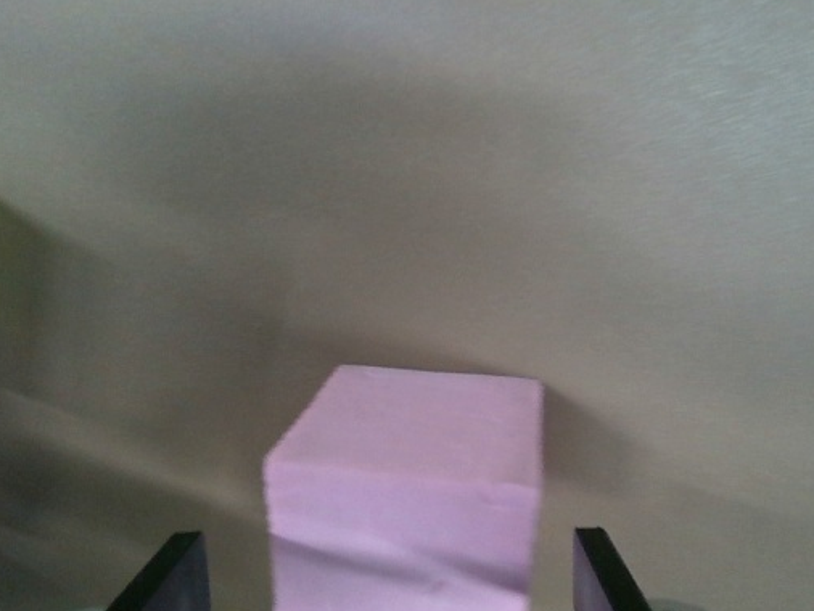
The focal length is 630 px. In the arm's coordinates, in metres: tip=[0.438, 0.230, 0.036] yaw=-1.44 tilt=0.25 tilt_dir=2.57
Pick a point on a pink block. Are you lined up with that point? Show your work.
Pink block: at (407, 542)
Where the gripper would land: (392, 537)
Offset right in the image ≈ 0.008 m
Offset up in the image ≈ 0.018 m
Image right, in the arm's axes = (cos(yaw), sin(yaw)) = (cos(-1.44), sin(-1.44)) = (0.130, -0.991)
Image up, in the arm's axes = (-sin(yaw), cos(yaw)) = (0.991, 0.130)
Move = offset right × image right + offset up × image up = 0.008 × (0.130, -0.991) + 0.018 × (0.991, 0.130) = (0.019, -0.006) m
New position = tip + move = (0.438, 0.230) + (0.019, -0.006) = (0.457, 0.224) m
Length of the move = √(0.019² + (-0.006)²) = 0.01992 m
Lined up (within 0.02 m)? 0.01992 < 0.02, so yes
